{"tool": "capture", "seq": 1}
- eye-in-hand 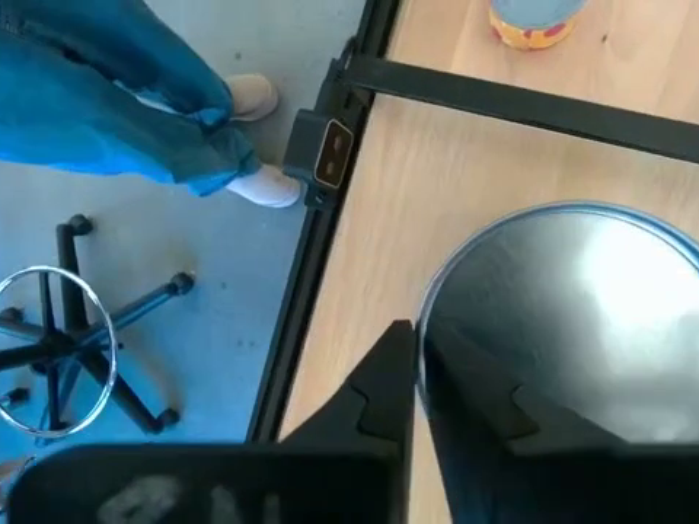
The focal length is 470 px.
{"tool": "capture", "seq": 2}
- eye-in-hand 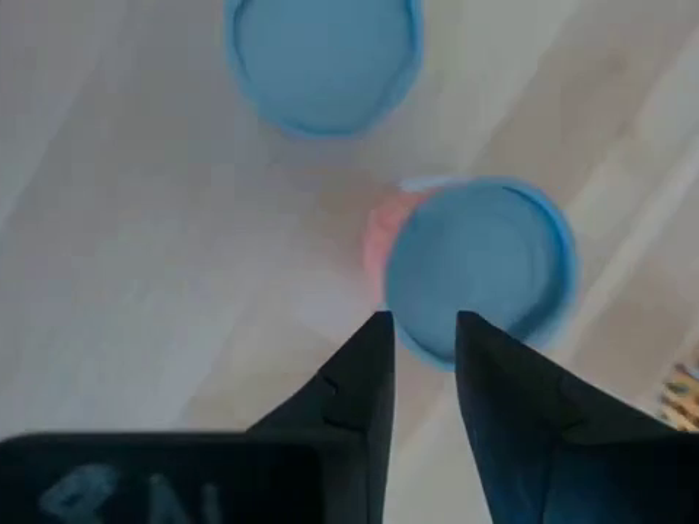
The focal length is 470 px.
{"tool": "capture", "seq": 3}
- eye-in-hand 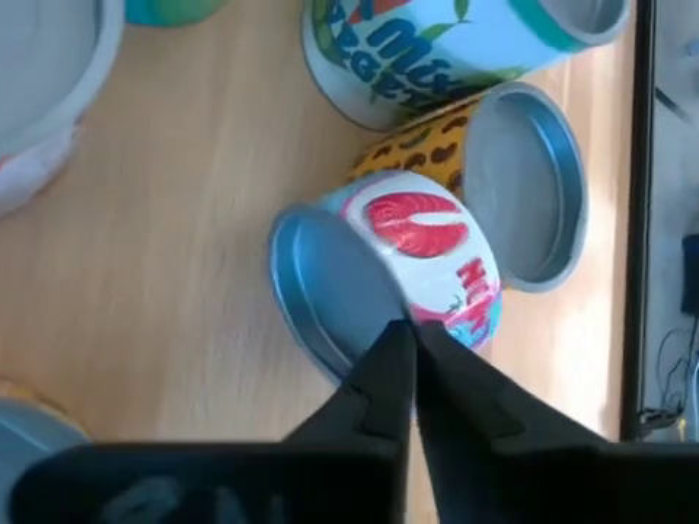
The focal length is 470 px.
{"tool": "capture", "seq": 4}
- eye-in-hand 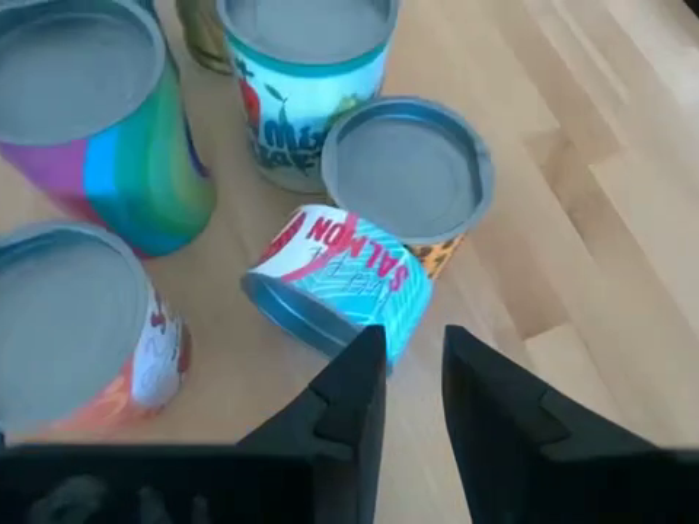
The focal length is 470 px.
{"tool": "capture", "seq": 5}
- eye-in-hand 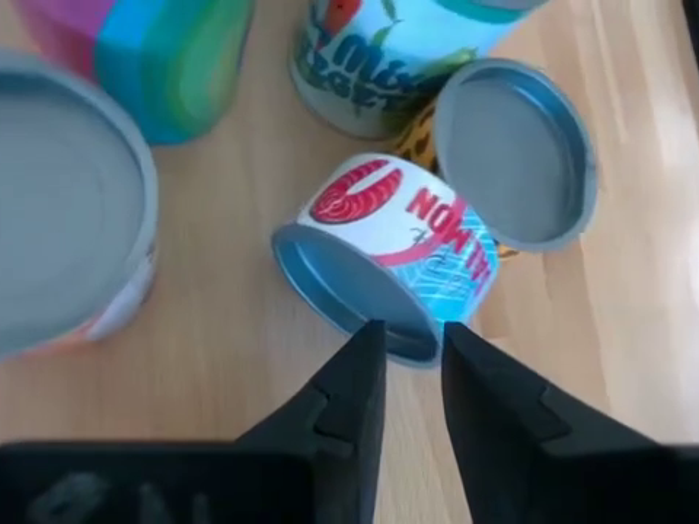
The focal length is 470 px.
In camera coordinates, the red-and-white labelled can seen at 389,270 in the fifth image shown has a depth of 11 centimetres.
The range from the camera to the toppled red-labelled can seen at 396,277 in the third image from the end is 10 centimetres.
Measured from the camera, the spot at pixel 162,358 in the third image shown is 14 centimetres away.
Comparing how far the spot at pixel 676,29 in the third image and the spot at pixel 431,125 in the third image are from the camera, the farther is the spot at pixel 676,29 in the third image.
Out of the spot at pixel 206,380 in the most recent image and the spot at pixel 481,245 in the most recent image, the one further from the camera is the spot at pixel 206,380 in the most recent image.
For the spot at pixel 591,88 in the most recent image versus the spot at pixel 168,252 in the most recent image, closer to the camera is the spot at pixel 168,252 in the most recent image.
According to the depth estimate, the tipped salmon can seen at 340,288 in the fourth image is 15 centimetres from the camera.
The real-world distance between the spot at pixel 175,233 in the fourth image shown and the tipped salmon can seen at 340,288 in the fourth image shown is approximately 10 centimetres.
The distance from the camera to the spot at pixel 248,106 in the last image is 18 centimetres.
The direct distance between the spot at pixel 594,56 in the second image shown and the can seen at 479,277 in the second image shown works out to 12 centimetres.
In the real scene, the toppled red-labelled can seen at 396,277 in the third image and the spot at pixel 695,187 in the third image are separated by 371 centimetres, point to point.
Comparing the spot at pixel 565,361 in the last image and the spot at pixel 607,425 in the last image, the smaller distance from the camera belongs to the spot at pixel 607,425 in the last image.
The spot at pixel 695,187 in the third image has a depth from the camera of 299 centimetres.
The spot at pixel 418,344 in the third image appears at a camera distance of 9 centimetres.
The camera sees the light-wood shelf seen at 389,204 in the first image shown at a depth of 21 centimetres.
